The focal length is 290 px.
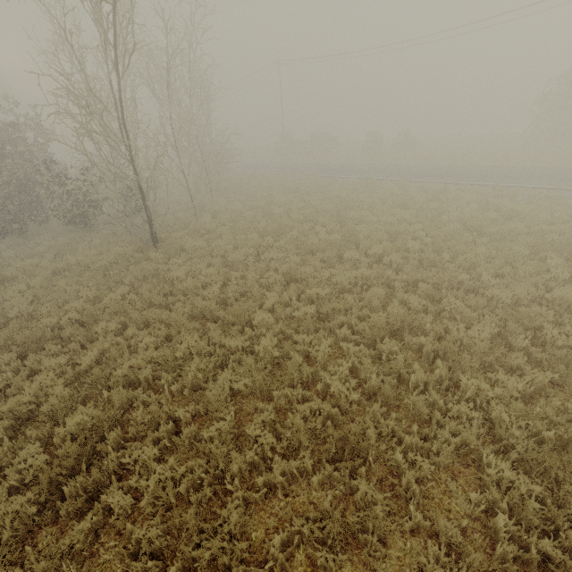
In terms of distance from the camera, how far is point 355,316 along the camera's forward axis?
732 centimetres

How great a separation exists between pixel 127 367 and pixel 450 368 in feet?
22.1

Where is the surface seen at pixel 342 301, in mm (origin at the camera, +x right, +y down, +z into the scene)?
(1466, 404, 7387)

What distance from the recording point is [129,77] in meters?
16.9

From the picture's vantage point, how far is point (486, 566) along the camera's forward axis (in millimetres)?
3162

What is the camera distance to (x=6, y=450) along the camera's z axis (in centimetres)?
491

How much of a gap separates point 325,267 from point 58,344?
8161 millimetres

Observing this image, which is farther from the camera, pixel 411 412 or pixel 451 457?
pixel 411 412

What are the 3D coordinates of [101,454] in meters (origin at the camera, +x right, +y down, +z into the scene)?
(-3.22, 2.94, 4.99)

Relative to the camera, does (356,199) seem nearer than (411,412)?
No

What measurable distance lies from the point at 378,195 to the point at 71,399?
17.1 m

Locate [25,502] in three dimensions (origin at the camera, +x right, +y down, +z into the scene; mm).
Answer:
(-3825, 3182, 4199)

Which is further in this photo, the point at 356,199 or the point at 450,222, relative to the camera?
the point at 356,199

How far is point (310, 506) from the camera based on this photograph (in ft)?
13.1

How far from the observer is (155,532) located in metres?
3.66

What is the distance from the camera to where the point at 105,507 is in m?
4.18

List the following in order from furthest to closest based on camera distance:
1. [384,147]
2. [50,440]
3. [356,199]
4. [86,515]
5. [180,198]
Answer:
[384,147], [180,198], [356,199], [50,440], [86,515]

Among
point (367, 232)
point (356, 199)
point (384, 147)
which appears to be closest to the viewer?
point (367, 232)

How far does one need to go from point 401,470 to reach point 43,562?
457 cm

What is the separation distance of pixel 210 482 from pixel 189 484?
0.99ft

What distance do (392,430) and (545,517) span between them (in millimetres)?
1922

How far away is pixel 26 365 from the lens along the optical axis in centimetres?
682
